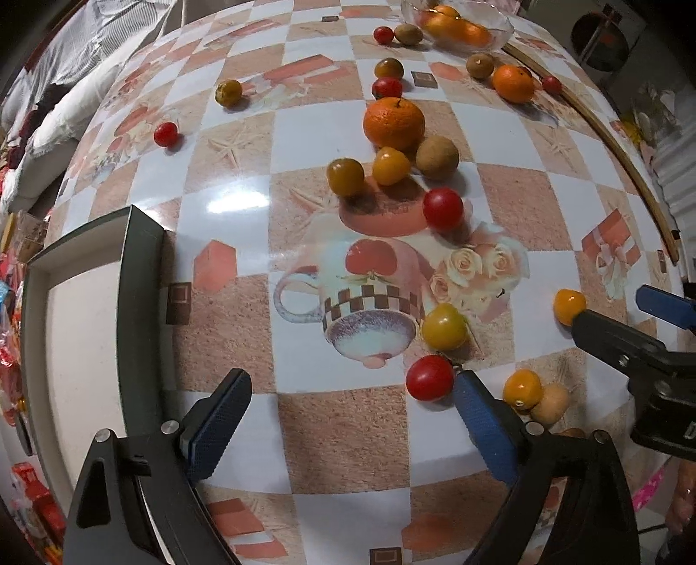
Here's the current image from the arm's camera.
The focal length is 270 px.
Input: Nearer to camera: point (516, 423), or point (513, 298)?
Output: Point (516, 423)
Input: distance point (547, 390) and point (341, 245)
Output: 140mm
Input: Give me the depth of point (143, 354).
Output: 116mm
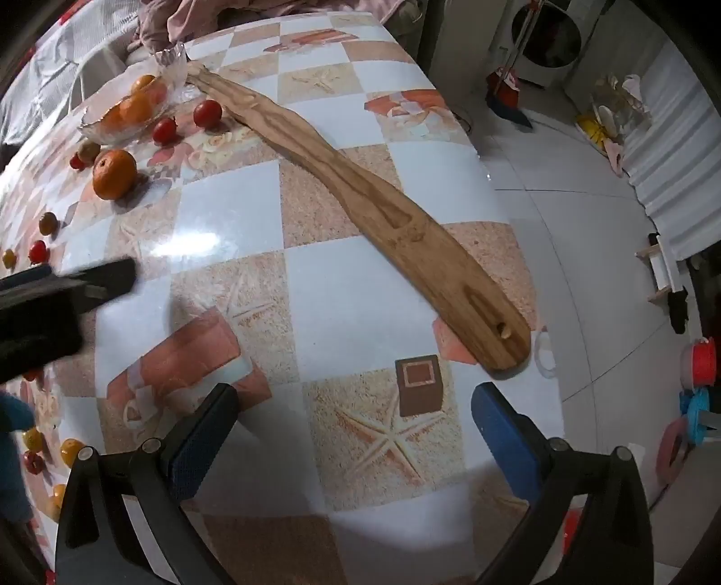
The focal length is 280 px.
Input: distance point (349, 236) and point (394, 106)
Output: 120mm
Input: Give me the depth of point (394, 106).
Output: 163mm
